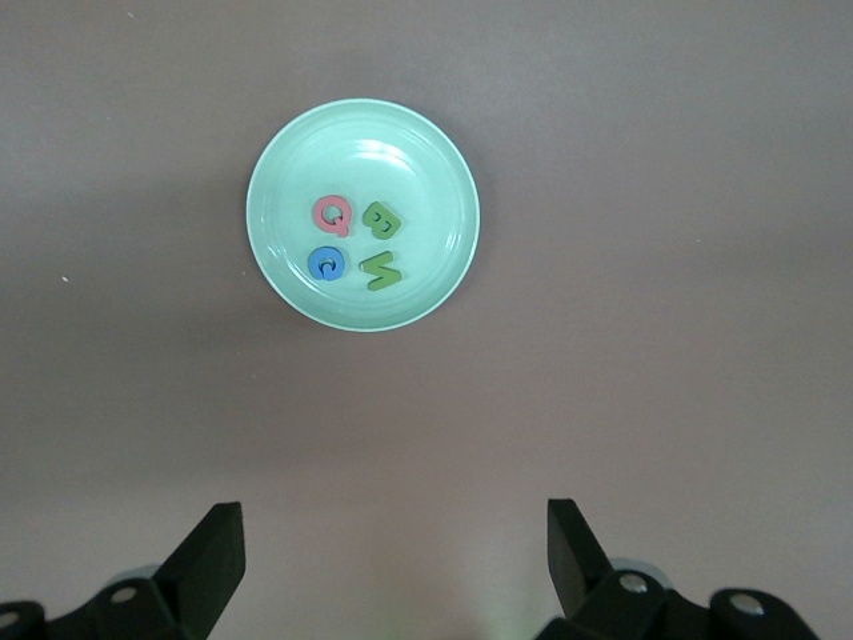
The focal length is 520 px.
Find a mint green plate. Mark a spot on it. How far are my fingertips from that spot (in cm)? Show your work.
Where the fingertips would meet: pixel (395, 510), depth ≈ 16.4 cm
Mint green plate: pixel (365, 152), depth ≈ 44.3 cm
Ahead = object depth - fingertip depth = 44.3 - 16.4 = 27.9 cm
Right of the fingertips ≈ -4.4 cm
Down from the fingertips ≈ -20.6 cm
Straight-line distance = √(ahead² + right² + down²) = √(27.9² + (-4.4)² + (-20.6)²) = 35.0 cm
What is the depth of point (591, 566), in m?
0.113
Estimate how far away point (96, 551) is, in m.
0.558
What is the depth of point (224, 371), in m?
0.502
